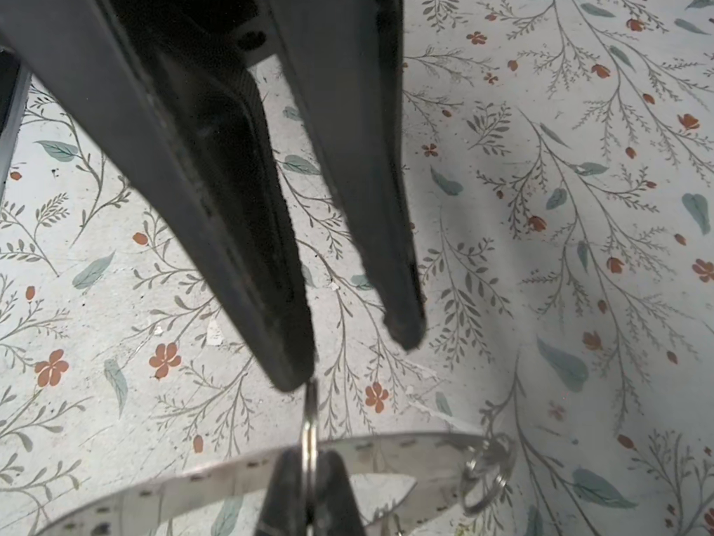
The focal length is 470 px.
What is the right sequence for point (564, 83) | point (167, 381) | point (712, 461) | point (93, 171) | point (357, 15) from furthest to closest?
point (564, 83) > point (93, 171) > point (712, 461) > point (167, 381) > point (357, 15)

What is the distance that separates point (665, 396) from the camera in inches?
11.88

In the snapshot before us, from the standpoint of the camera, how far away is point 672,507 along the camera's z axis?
0.915 ft

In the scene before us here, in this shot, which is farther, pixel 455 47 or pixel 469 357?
pixel 455 47

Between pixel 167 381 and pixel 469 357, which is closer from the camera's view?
pixel 167 381

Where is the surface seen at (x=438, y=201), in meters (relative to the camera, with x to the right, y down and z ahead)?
(0.055, -0.045, 0.336)

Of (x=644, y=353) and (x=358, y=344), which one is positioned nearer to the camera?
(x=358, y=344)

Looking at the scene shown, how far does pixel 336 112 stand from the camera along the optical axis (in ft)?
0.22

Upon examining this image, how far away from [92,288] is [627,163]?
1.264ft

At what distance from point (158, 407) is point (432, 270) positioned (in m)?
0.18

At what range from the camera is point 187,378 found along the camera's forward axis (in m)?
0.27

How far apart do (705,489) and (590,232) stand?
0.476 feet

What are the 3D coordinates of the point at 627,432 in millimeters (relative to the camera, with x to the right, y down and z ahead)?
(148, 83, 291)

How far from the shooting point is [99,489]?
9.63 inches

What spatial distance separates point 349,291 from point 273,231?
0.678 ft

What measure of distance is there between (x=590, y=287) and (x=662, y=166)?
0.404ft

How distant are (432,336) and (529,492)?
87 millimetres

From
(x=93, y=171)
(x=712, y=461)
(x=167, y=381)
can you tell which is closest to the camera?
(x=167, y=381)

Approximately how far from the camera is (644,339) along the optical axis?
1.030 feet

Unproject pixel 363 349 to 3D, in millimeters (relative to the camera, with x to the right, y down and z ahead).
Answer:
(2, 44, 289)

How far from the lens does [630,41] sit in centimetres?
42.5

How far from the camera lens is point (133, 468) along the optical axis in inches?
9.82

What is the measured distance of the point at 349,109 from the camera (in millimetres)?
66
